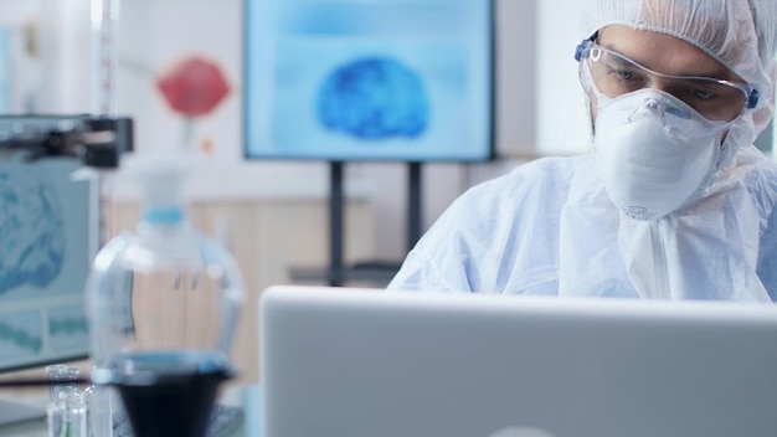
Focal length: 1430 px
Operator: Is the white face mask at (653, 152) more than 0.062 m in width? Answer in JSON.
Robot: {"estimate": true}
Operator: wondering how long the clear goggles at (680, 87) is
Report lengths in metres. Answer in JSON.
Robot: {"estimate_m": 0.16}
